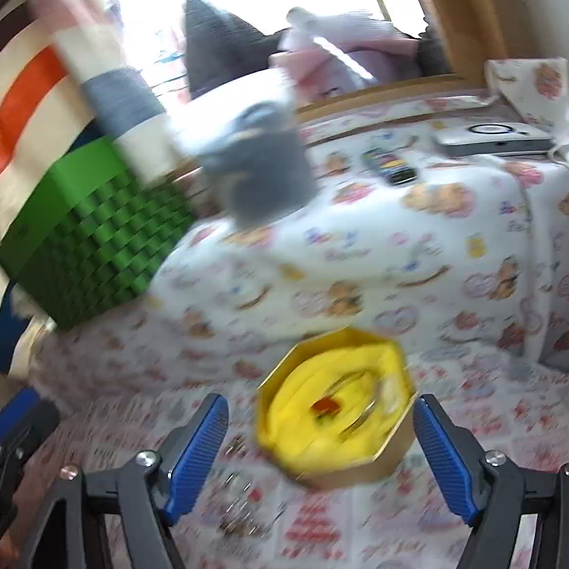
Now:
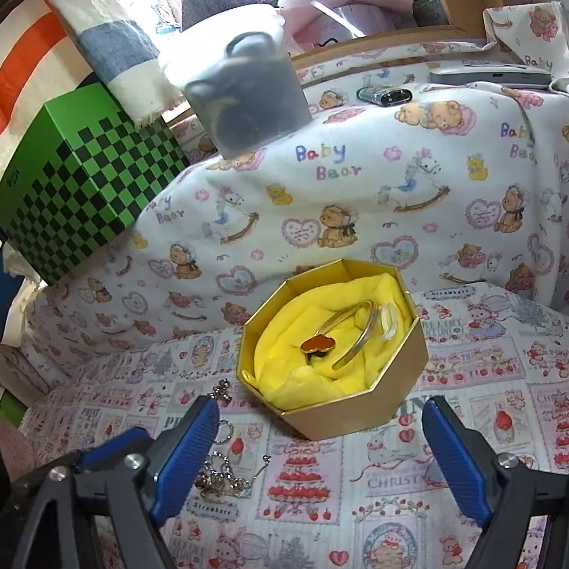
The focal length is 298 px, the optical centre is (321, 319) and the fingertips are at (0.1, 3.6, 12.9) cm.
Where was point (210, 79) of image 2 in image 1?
[222, 153]
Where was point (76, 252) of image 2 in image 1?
[90, 308]
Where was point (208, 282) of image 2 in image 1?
[221, 341]
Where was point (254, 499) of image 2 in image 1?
[273, 541]
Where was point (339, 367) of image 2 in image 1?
[348, 432]
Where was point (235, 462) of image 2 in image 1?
[254, 509]
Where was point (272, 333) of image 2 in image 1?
[285, 394]
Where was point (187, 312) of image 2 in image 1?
[200, 365]
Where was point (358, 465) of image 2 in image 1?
[364, 513]
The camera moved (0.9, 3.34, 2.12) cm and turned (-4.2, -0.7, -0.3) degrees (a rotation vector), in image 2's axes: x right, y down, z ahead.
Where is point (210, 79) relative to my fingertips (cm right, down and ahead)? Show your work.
Same point in image 1: (222, 153)
Lens distortion: too large to triangulate
Estimated depth ~ 13.4 cm
Right of the camera ~ -7.1 cm
Down from the camera ~ -15.3 cm
Offset = (right, down, depth) - fingertips = (-7.1, -15.3, 13.4) - (0.1, 3.6, 12.9) = (-7.2, -18.9, 0.5) cm
Between the fingers? no
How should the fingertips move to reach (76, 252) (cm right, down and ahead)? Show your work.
Same point in image 1: (90, 308)
Lens distortion: too large to triangulate
Estimated depth ~ 19.6 cm
Right of the camera ~ -22.2 cm
Down from the camera ~ -6.0 cm
Offset = (right, down, depth) - fingertips = (-22.2, -6.0, 19.6) - (0.1, 3.6, 12.9) = (-22.3, -9.6, 6.7) cm
Between the fingers? no
